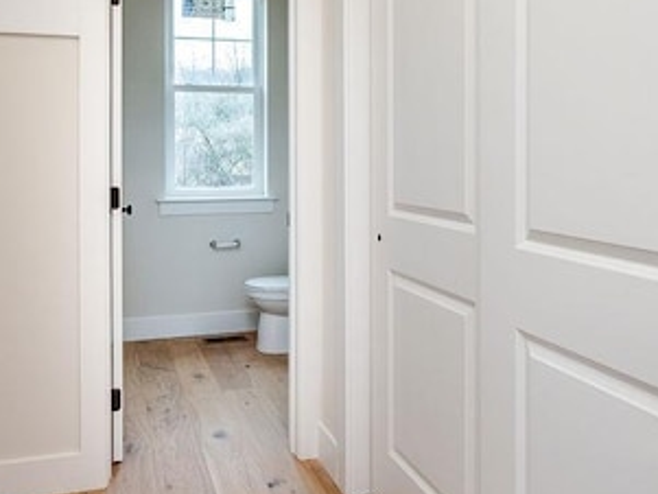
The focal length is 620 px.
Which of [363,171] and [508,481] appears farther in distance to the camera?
[363,171]

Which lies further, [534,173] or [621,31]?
[534,173]

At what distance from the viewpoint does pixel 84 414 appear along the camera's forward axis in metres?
2.12

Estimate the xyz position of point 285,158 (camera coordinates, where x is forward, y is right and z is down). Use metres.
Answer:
(3.84, -0.29, -0.57)

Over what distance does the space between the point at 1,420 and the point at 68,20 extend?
132 centimetres

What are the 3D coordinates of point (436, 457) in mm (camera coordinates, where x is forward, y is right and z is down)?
(1760, 270, 534)

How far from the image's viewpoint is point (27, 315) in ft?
6.58

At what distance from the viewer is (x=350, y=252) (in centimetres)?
206

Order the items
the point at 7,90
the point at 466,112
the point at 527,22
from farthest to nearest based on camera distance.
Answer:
the point at 7,90, the point at 466,112, the point at 527,22

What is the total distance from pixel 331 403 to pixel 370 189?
0.79 metres

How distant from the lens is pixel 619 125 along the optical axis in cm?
104

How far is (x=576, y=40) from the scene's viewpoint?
1.09m

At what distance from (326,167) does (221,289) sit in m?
1.87

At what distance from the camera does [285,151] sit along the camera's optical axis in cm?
383

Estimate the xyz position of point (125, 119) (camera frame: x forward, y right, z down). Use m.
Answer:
(3.49, -1.20, -0.76)

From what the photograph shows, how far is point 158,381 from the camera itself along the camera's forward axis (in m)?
3.12

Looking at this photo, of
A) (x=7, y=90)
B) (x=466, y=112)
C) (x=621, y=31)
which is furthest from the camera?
(x=7, y=90)

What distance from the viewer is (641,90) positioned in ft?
3.24

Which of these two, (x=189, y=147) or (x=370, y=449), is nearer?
(x=370, y=449)

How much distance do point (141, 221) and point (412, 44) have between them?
7.95ft

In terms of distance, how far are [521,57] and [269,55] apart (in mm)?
2728

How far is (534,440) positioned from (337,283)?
926 mm

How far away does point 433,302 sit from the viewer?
1716 mm
